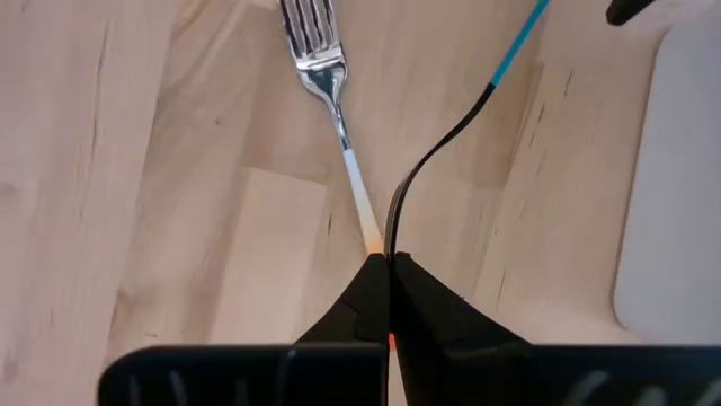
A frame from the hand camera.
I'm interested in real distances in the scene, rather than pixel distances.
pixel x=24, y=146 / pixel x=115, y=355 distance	11.4 centimeters
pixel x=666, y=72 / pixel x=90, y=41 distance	29.8 centimeters
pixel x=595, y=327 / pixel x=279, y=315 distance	18.0 centimeters
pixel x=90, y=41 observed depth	17.4 centimeters
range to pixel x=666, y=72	19.6 centimeters
